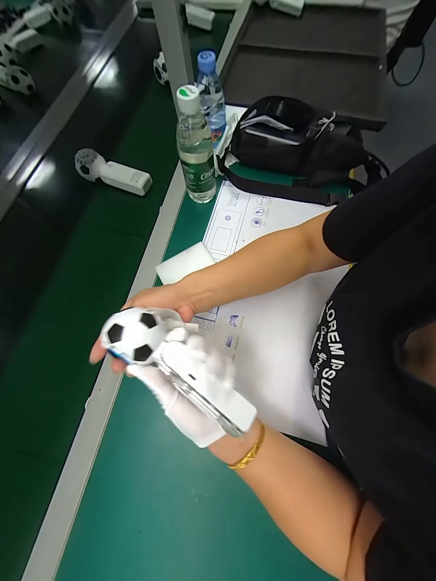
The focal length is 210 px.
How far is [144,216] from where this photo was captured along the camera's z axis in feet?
1.618

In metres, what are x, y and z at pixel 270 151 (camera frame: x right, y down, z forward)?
(0.108, -0.288, 0.434)

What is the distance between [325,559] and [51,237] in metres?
1.348

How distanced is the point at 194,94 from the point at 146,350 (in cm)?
34.0

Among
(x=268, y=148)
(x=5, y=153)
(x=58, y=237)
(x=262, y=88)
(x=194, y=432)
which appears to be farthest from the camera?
(x=58, y=237)

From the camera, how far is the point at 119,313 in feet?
0.701

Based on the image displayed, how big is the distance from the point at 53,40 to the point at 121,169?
0.808 m

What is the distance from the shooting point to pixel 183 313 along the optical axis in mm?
280

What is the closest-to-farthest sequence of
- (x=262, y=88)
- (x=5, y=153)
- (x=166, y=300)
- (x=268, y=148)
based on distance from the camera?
1. (x=166, y=300)
2. (x=268, y=148)
3. (x=262, y=88)
4. (x=5, y=153)

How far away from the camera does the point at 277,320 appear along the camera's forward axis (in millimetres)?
375

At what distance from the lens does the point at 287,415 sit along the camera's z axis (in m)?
0.312

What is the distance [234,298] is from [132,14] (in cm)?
148.4

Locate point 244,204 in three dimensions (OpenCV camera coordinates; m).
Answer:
(0.056, -0.184, 0.446)

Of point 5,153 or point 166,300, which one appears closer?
point 166,300

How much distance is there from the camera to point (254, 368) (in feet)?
1.114

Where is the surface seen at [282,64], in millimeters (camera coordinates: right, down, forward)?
(196, -682, 633)

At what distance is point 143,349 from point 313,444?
285 millimetres

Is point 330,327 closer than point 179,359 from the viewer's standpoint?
No

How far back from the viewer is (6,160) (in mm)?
801

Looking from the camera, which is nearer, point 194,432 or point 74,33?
point 194,432

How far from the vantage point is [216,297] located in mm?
295

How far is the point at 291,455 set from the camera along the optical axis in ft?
0.770

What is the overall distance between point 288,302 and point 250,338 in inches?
3.78
